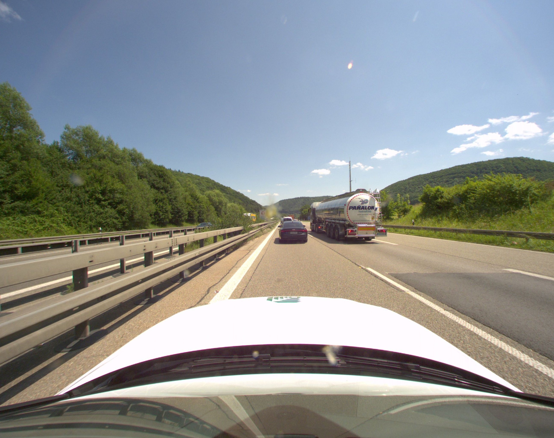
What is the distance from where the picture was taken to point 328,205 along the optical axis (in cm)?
1765

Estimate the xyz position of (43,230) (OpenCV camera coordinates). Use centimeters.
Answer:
(-2408, 122, 2103)

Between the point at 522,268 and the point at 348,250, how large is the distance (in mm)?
5488

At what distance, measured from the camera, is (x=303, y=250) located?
10.3 meters

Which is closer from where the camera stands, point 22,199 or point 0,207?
point 0,207

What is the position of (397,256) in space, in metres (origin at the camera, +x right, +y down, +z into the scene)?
(4.65, 1.52, 8.25)

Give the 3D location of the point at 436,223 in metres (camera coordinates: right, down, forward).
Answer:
(15.23, 0.59, 20.34)

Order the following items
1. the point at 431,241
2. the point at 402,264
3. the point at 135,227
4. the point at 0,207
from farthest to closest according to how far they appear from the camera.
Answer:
the point at 135,227 → the point at 0,207 → the point at 431,241 → the point at 402,264

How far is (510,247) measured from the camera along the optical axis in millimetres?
10292

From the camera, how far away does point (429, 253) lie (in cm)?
866

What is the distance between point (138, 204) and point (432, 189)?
40.2 m

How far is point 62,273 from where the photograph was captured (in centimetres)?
226

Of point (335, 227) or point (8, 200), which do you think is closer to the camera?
point (335, 227)

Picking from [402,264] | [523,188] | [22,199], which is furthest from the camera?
[22,199]

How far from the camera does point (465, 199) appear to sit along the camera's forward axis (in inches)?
793

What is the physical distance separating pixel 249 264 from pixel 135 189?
107ft

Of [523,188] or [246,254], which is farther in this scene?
[523,188]

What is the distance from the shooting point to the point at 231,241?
9101mm

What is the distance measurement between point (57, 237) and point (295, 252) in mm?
25972

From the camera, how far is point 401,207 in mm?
32293

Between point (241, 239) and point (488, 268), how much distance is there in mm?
9557

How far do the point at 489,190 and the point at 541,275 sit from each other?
1580 centimetres

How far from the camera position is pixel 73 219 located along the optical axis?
960 inches
